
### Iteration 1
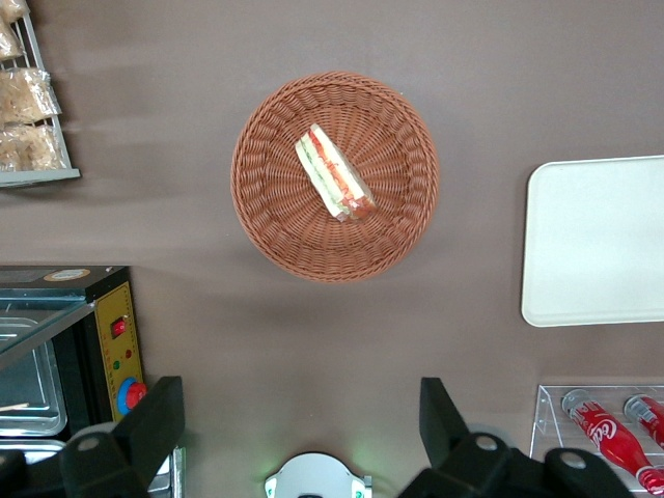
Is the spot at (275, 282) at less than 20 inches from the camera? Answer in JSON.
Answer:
{"value": false}
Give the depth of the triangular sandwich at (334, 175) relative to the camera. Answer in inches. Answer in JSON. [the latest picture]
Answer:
{"value_in": 20}
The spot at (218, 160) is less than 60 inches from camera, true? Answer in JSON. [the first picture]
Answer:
{"value": true}

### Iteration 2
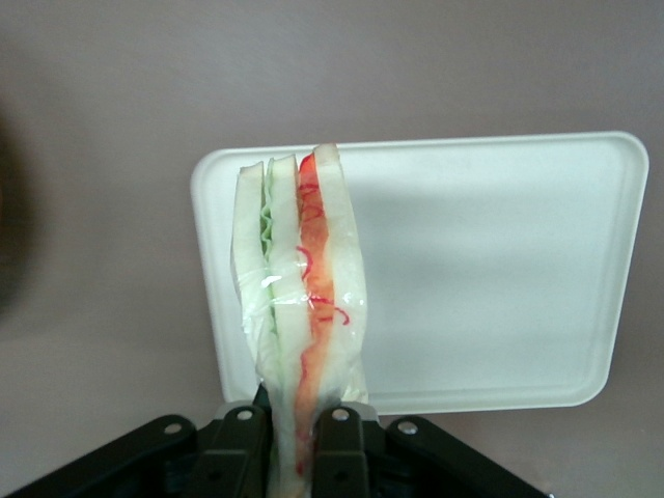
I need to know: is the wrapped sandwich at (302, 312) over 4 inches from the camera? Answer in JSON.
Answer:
{"value": true}
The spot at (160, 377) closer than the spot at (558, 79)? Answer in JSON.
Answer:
{"value": false}

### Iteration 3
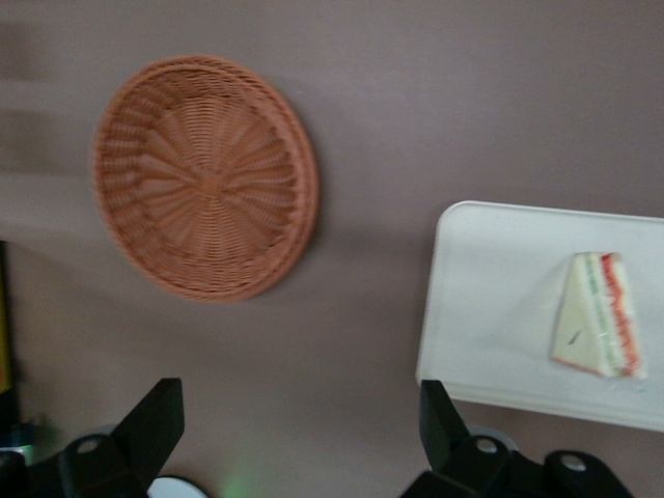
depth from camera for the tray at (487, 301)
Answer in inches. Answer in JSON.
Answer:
{"value_in": 20}
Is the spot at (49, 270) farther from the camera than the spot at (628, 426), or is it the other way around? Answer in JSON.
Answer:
{"value": "spot at (49, 270)"}
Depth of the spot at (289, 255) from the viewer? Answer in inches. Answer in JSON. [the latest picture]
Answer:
{"value_in": 19}
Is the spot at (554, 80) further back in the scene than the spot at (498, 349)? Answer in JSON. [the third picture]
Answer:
{"value": false}
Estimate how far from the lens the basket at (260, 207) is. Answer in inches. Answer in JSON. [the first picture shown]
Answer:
{"value_in": 24}
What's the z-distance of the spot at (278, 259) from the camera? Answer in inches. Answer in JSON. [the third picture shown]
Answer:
{"value_in": 19}
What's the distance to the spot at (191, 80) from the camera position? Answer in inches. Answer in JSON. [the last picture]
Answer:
{"value_in": 19}
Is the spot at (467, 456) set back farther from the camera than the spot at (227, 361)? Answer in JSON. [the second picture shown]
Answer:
{"value": false}
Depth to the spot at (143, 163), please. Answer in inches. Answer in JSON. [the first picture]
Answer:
{"value_in": 25}
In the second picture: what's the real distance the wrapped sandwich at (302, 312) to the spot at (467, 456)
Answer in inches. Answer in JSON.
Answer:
{"value_in": 3}
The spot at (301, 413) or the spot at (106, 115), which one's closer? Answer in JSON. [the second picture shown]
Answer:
{"value": "spot at (301, 413)"}
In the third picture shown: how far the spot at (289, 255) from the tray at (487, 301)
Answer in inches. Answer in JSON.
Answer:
{"value_in": 10}
